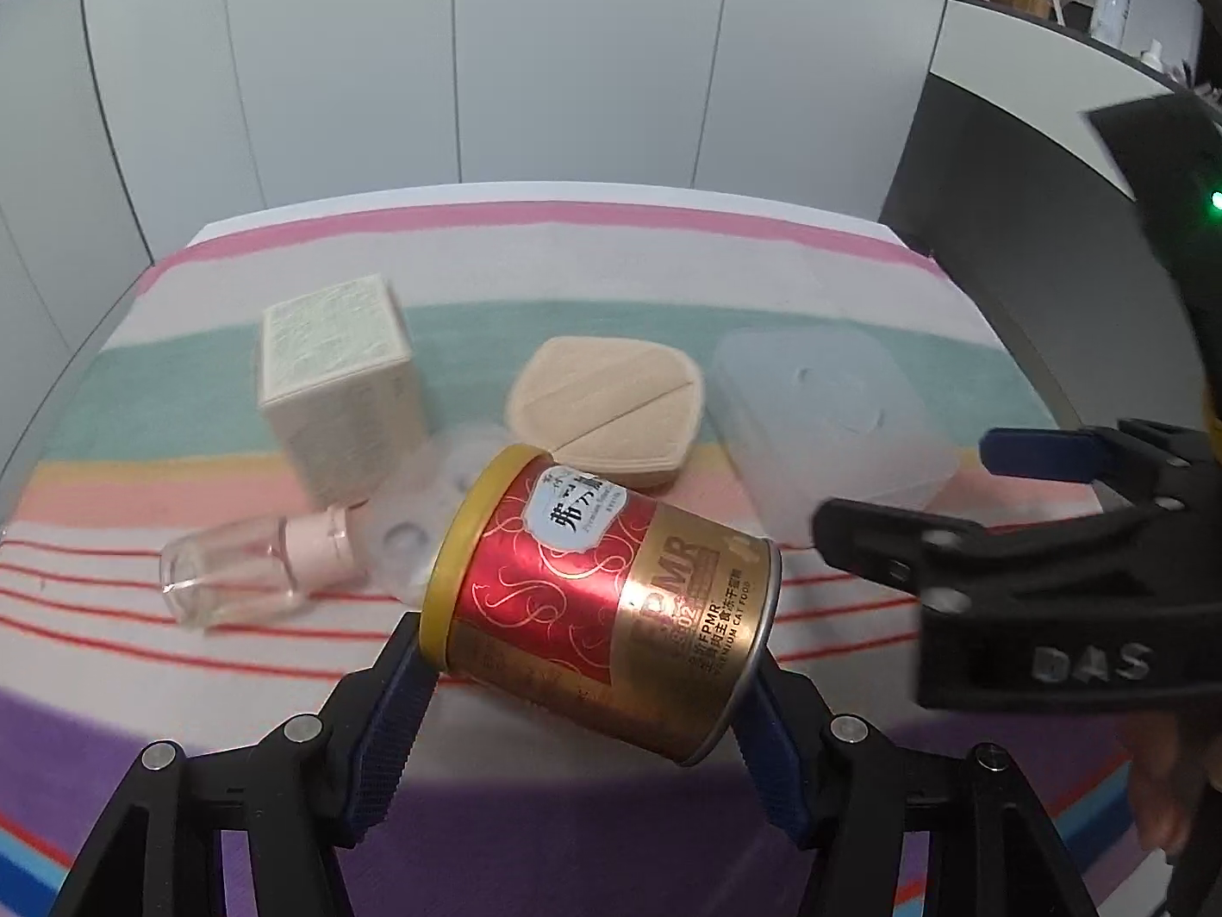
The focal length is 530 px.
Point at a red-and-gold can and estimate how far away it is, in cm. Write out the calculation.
Position in the image: (605, 597)
Endpoints: (444, 543), (754, 665)
Span in pixels = √((754 − 444)² + (665 − 543)²) = 333 px
Real span ≈ 6.2 cm
Distance = focal length × real span ÷ span in pixels = 530 × 6.2 ÷ 333 = 9.9 cm
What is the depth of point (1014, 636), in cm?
6.8
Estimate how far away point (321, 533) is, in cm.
13.6
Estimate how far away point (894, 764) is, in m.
0.062
